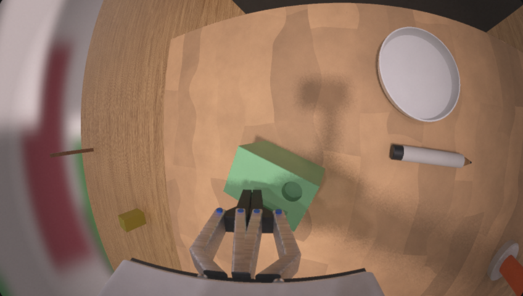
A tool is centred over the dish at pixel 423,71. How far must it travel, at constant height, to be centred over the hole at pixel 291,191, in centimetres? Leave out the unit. 20.1
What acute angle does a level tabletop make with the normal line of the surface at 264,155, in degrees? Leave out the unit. 1
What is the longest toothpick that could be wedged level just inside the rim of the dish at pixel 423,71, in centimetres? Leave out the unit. 11.6
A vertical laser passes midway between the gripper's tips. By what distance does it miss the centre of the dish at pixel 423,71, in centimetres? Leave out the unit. 22.6
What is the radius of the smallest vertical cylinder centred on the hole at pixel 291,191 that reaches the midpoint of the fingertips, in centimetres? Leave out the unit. 3.1
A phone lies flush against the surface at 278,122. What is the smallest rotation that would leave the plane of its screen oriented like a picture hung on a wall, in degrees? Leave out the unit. 90
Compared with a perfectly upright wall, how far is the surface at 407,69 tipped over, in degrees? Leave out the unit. 90
